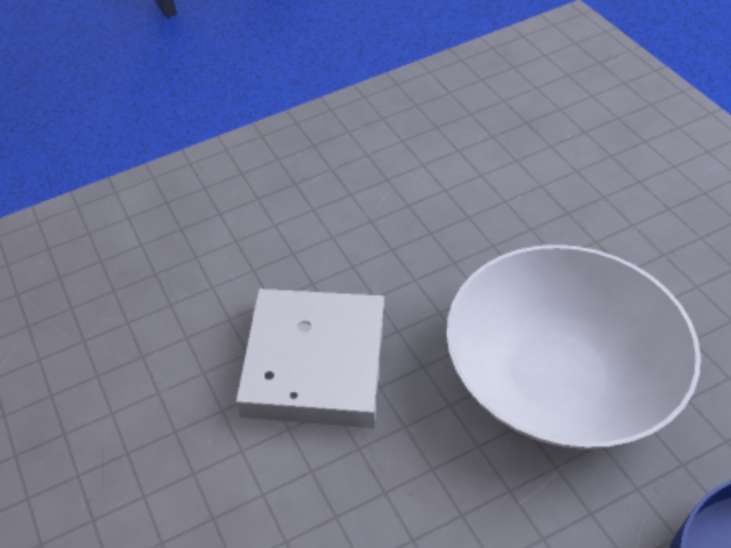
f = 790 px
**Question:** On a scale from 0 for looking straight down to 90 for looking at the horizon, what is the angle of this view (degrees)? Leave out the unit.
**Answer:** 39

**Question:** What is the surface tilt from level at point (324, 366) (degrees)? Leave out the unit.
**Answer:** 0

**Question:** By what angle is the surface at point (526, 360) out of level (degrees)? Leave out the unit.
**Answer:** 0

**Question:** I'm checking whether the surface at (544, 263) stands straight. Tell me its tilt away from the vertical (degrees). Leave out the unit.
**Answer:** 26

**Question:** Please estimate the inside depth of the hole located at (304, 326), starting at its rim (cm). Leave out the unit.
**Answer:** 0.3

